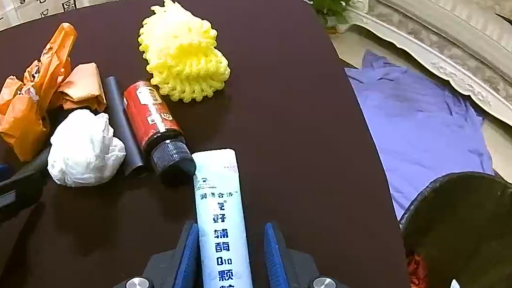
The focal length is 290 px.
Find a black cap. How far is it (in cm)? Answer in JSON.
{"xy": [172, 158], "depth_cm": 13.4}
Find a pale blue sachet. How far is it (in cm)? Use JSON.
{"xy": [227, 232], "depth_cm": 11.5}
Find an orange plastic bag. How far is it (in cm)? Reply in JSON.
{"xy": [28, 104], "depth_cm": 13.8}
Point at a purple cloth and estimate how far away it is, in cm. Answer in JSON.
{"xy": [421, 118], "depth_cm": 106.4}
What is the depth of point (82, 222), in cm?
13.2
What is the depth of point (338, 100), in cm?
19.0
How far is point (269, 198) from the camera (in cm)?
14.1
